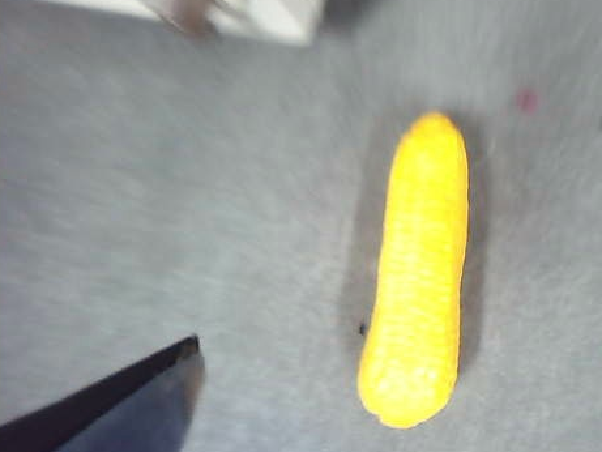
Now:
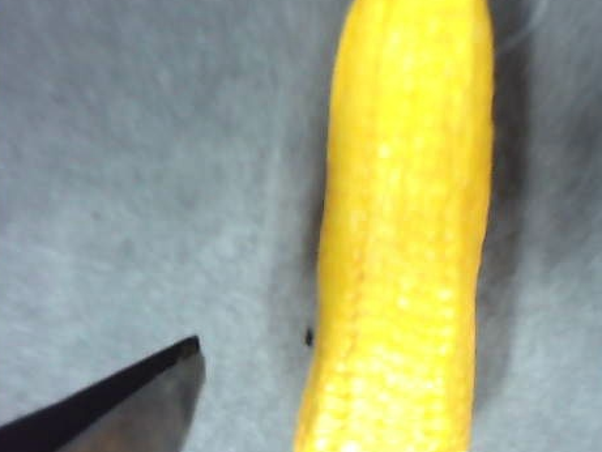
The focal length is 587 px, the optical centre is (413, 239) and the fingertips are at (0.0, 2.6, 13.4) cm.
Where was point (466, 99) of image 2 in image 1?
[455, 187]
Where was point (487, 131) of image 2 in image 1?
[466, 205]
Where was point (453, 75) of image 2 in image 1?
[449, 174]
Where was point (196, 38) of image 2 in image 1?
[310, 159]
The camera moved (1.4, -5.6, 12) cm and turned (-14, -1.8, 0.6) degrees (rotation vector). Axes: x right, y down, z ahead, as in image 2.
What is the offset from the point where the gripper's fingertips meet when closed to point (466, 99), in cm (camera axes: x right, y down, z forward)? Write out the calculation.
Same point in image 1: (455, 187)
Lens distortion: small
Corrected for the turn = (455, 187) rotated by (14, 1.8, -0.6) degrees = (475, 35)
Disparity in y = 35 − 99 = -64 px
Pixels from centre = 35 − 239 = -204 px
Depth = (focal length × move down − pixels from centre × move ahead) / disparity = (587 × (-5.6) − (-204) × 12) / (-64) = (-3287.2 − (-2448)) / (-64) = -839.2 / (-64) = 13.1 cm
Right of the camera = (x − centre x) × depth / focal length = (466 − 413) × 13.1 / 587 = 1.2 cm
Down from the camera = (y − centre y) × depth / focal length = (99 − 239) × 13.1 / 587 = -3.1 cm
Offset = (right, down, depth) − fingertips = (1.2, -3.1, 13.1) − (0.0, 2.6, 13.4) = (1.2, -5.7, -0.3) cm
Between the fingers? no
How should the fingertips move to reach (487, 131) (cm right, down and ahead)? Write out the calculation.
Same point in image 1: (466, 205)
Lens distortion: small
Corrected for the turn = (466, 205) rotated by (14, 1.8, -0.6) degrees = (486, 55)
Disparity in y = 55 − 131 = -76 px
Pixels from centre = 55 − 239 = -184 px
Depth = (focal length × move down − pixels from centre × move ahead) / disparity = (587 × (-5.6) − (-184) × 12) / (-76) = (-3287.2 − (-2208)) / (-76) = -1079.2 / (-76) = 14.2 cm
Right of the camera = (x − centre x) × depth / focal length = (487 − 413) × 14.2 / 587 = 1.8 cm
Down from the camera = (y − centre y) × depth / focal length = (131 − 239) × 14.2 / 587 = -2.6 cm
Offset = (right, down, depth) − fingertips = (1.8, -2.6, 14.2) − (0.0, 2.6, 13.4) = (1.8, -5.2, 0.8) cm
Between the fingers? no
